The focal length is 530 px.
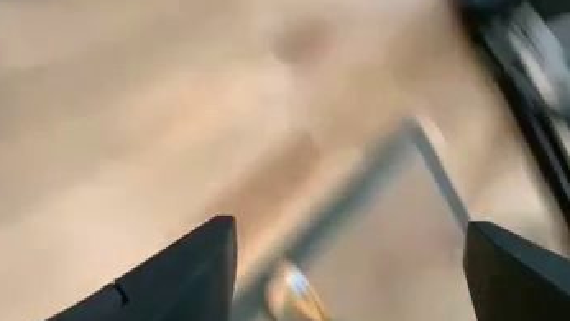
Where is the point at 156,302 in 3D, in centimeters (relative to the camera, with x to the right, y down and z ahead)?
(-1.6, 1.8, 7.0)

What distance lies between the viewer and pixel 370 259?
48.5cm

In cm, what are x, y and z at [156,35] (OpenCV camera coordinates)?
(-9.2, -9.0, 38.9)

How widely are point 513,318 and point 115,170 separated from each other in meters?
0.297

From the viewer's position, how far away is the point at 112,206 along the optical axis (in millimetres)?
338

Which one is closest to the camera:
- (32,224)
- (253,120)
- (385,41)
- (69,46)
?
(32,224)

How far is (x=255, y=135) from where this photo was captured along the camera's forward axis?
16.88 inches

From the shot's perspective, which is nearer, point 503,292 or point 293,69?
point 503,292

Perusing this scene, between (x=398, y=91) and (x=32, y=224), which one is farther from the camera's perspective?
(x=398, y=91)

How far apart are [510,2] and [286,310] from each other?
57.1 cm

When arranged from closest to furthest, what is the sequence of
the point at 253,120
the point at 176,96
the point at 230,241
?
1. the point at 230,241
2. the point at 176,96
3. the point at 253,120

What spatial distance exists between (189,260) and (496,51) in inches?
30.70

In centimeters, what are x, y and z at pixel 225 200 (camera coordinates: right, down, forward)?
(-4.3, 2.9, 39.5)

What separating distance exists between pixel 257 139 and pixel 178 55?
89 millimetres

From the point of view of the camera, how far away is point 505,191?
2.310 feet

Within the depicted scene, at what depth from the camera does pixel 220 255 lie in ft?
0.295

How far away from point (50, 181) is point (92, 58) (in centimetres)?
8.7

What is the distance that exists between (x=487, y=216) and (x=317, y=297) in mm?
317

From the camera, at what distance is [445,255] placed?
0.569 meters

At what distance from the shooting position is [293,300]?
1.353 ft

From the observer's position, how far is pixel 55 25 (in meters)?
0.340

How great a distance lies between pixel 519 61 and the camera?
2.520 ft

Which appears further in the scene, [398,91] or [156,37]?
[398,91]
